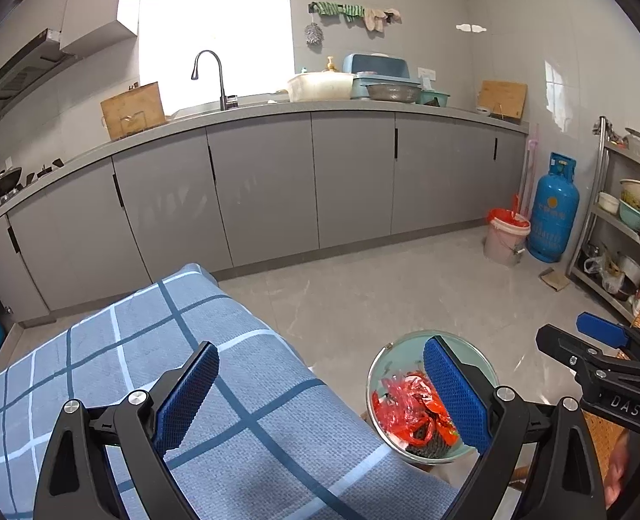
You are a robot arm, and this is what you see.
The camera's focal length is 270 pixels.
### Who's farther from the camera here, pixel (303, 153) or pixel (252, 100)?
pixel (252, 100)

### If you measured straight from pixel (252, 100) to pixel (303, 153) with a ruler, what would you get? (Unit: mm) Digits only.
640

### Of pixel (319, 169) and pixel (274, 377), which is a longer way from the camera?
pixel (319, 169)

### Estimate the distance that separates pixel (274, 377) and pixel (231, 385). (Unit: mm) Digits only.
49

